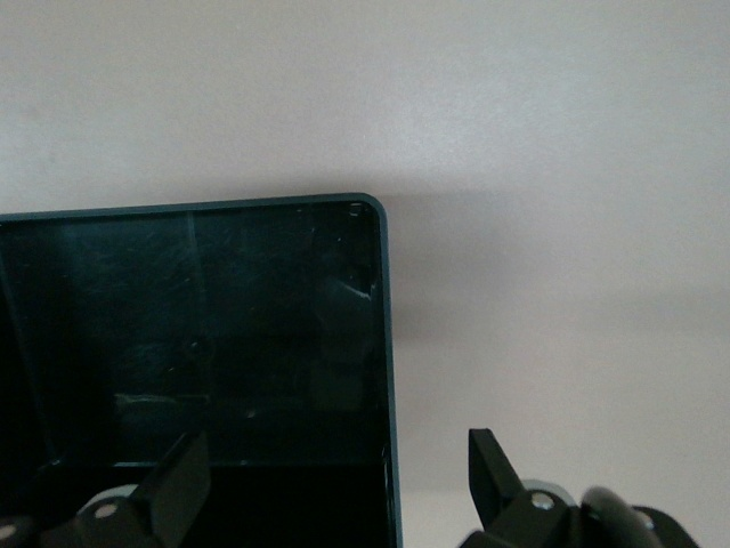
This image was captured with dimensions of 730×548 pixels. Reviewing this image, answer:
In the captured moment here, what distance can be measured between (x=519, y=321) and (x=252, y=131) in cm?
24.1

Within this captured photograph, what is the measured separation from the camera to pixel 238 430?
1.211ft

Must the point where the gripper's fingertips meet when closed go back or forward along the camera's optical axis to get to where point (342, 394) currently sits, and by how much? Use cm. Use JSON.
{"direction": "forward", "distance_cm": 19.0}

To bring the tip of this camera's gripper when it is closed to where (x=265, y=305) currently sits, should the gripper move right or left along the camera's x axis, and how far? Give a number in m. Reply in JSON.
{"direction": "left", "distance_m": 0.068}

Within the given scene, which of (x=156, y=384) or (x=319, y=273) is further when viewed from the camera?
(x=156, y=384)

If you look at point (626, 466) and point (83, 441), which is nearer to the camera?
point (626, 466)

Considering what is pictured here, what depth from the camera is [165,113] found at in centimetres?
31.3

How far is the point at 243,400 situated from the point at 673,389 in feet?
1.12

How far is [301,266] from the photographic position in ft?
1.08

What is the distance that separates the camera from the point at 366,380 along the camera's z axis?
1.145 feet

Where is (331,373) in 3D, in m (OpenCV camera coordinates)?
(-0.029, 0.078, 0.350)

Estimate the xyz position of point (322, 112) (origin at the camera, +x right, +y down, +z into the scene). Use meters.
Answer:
(-0.032, -0.114, 0.306)

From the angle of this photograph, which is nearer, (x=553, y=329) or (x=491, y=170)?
(x=491, y=170)

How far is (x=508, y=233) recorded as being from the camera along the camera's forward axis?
319 millimetres

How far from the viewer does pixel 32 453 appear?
14.39 inches

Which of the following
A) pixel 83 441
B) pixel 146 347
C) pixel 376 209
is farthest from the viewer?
pixel 83 441

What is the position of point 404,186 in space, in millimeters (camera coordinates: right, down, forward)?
(26, -64, 315)

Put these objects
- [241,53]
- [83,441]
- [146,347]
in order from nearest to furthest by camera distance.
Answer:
1. [241,53]
2. [146,347]
3. [83,441]

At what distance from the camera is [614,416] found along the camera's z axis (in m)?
0.35

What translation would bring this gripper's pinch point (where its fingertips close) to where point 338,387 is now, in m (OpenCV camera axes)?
(-0.013, 0.029, 0.189)

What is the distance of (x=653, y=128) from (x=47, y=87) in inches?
16.70

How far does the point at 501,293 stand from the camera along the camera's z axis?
0.33 meters

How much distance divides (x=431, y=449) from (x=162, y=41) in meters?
0.37

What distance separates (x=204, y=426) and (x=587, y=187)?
35.3 centimetres

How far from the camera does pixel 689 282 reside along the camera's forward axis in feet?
1.05

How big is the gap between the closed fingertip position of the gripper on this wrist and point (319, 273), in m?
0.18

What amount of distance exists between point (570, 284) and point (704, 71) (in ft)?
0.53
